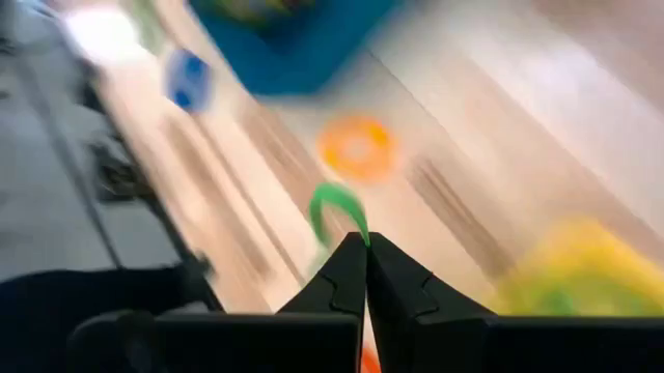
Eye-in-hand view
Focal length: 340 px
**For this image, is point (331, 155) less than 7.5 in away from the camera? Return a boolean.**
False

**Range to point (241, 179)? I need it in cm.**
33.1 cm.

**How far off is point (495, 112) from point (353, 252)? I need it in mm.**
185 mm.

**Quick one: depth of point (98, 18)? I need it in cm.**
43.7 cm.

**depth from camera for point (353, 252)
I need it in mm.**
87 mm.

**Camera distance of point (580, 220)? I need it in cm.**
20.5 cm.

